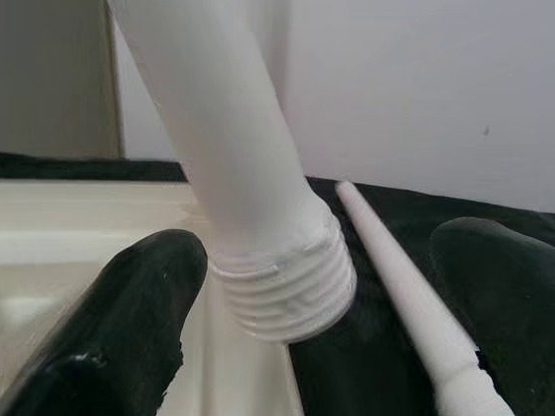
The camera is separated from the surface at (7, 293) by 30.7 cm.
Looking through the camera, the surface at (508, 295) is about 7.3 cm away.
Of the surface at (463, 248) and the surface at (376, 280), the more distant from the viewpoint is the surface at (376, 280).
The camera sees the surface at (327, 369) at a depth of 27.0 cm.
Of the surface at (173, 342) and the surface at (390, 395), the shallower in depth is the surface at (173, 342).
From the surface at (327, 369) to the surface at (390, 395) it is 4.3 cm.
